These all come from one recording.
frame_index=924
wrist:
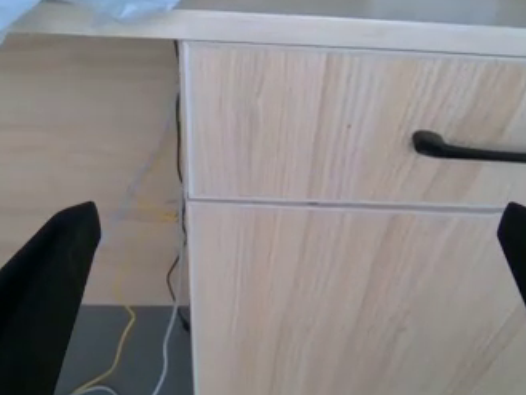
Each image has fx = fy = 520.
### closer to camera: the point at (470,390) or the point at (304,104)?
the point at (304,104)

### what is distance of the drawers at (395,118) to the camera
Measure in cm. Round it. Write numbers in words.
thirty-eight centimetres

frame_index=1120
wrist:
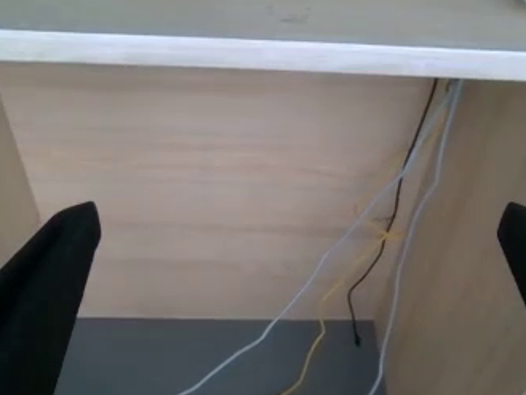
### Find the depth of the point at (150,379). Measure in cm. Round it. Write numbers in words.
one hundred eleven centimetres

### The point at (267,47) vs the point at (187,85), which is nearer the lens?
the point at (267,47)

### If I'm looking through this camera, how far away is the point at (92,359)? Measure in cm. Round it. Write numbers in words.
one hundred thirteen centimetres

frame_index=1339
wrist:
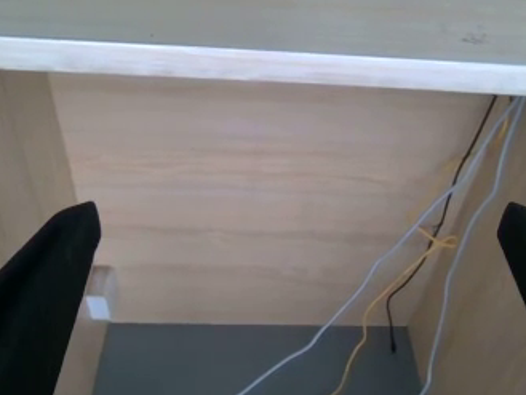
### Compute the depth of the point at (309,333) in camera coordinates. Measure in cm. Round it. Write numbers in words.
one hundred twenty centimetres

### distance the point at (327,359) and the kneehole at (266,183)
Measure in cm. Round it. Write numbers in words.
forty-seven centimetres

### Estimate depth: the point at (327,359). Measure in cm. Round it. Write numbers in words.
one hundred sixteen centimetres

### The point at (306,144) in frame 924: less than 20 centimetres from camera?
nope

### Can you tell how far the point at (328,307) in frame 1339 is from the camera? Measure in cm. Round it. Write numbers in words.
one hundred nineteen centimetres

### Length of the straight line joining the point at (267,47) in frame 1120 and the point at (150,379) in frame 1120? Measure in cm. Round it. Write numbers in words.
ninety-seven centimetres

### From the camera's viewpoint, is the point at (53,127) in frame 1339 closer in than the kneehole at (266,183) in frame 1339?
yep

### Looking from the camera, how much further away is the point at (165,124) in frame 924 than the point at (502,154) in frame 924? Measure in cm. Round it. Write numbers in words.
fifty-one centimetres

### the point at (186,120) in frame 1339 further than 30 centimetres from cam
yep

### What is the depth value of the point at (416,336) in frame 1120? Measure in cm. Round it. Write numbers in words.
ninety-four centimetres

